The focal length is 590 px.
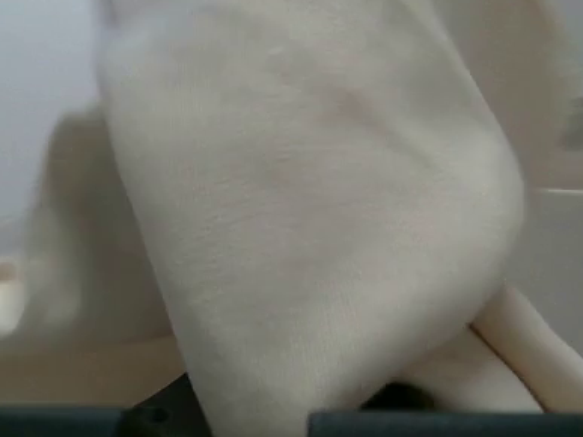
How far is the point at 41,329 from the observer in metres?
0.162

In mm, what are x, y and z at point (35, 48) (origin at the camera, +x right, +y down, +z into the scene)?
(-481, -318, 1133)

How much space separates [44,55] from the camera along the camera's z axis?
1150 millimetres

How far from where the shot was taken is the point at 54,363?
0.171 m

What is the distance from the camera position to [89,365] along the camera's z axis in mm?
171

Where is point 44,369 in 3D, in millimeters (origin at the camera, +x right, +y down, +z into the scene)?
(-71, 44, 171)

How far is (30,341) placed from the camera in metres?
0.164

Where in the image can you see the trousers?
(314, 204)

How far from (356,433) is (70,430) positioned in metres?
0.016

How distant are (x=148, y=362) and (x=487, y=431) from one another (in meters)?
0.154

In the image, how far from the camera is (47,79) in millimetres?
1156

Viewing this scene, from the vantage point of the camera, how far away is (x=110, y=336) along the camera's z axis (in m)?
0.168

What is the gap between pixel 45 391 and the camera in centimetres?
17.1
